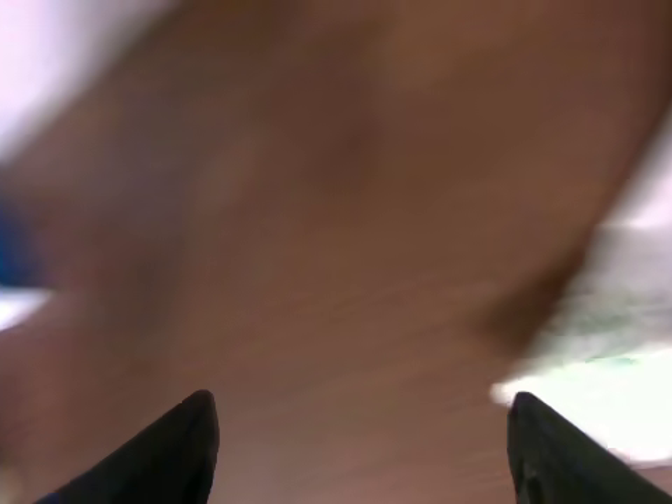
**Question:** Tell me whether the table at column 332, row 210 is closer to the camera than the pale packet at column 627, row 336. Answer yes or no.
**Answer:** no

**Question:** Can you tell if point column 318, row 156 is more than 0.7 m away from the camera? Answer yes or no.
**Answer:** no

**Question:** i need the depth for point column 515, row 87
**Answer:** 0.213 m

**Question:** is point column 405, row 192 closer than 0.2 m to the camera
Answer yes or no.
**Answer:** no

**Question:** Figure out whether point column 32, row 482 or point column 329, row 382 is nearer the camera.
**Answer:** point column 329, row 382

